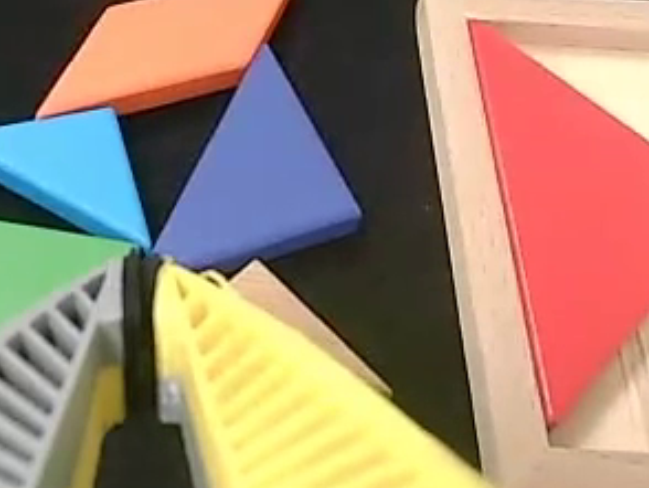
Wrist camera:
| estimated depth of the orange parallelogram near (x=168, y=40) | 20.6 cm |
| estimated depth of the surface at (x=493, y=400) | 18.4 cm |
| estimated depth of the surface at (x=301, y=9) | 22.7 cm |
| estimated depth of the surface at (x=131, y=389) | 12.4 cm |
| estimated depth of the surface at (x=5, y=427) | 9.6 cm |
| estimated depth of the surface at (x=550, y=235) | 20.1 cm |
